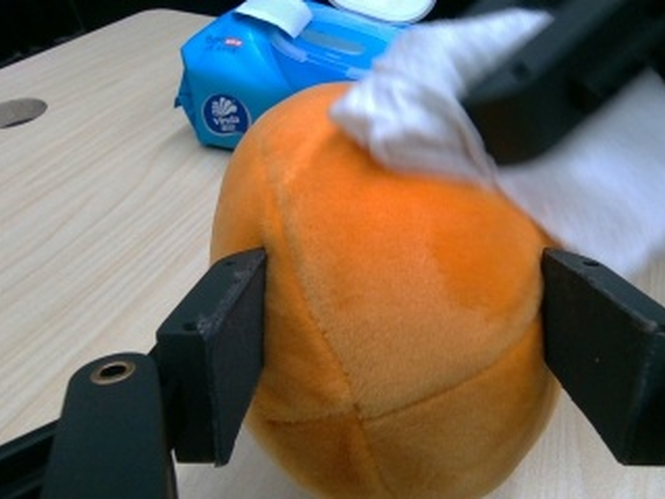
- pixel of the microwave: Not found
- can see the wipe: YES
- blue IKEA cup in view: NO
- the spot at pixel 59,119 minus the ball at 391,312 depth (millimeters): 290
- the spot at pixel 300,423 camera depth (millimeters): 82
